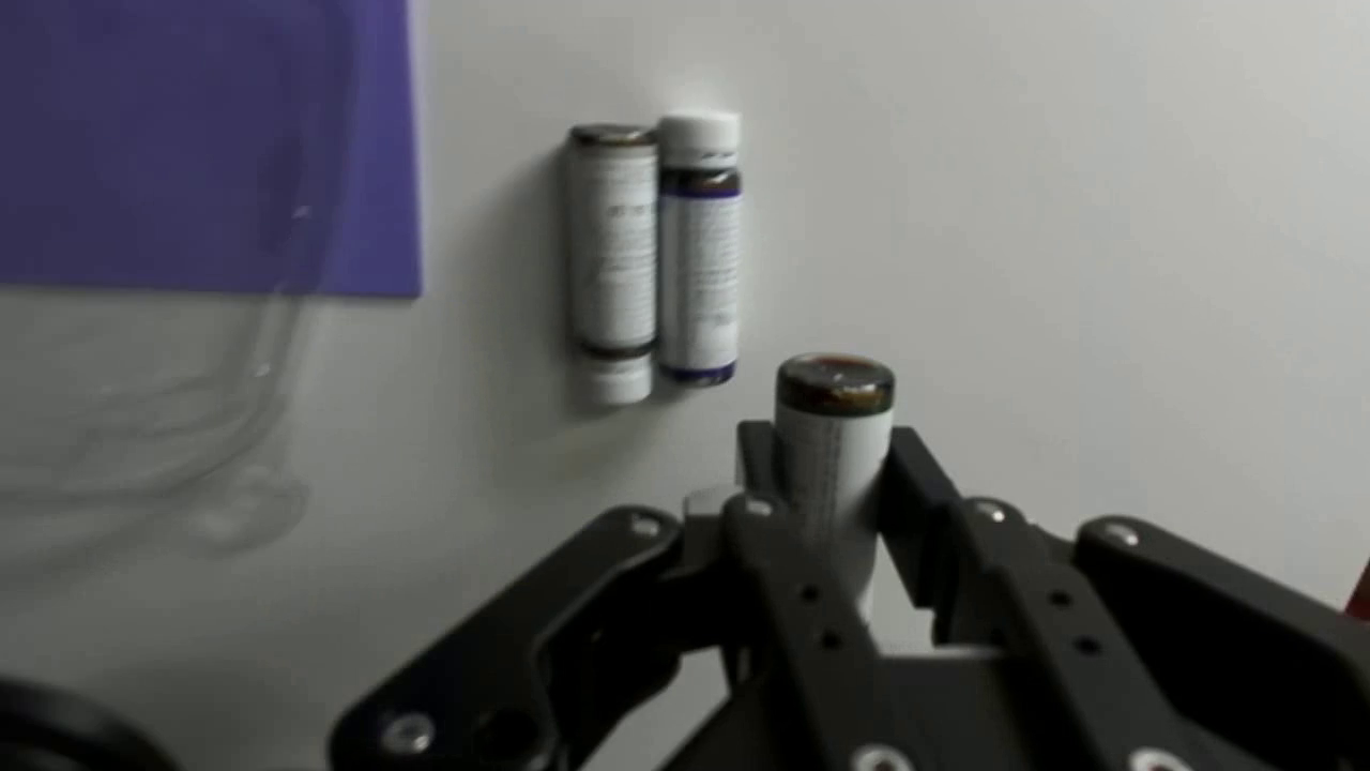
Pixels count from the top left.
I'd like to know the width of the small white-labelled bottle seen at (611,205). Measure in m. 0.024 m
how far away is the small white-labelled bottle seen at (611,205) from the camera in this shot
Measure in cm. 20.8 cm
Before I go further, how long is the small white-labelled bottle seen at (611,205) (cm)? 8.0 cm
